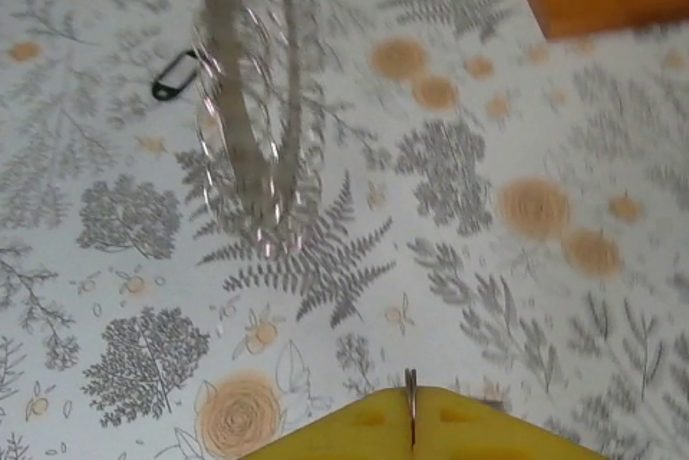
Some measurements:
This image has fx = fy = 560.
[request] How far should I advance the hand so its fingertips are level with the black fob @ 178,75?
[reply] About 32.3 cm along the axis.
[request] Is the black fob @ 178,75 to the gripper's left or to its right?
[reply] Left for the black fob @ 178,75.
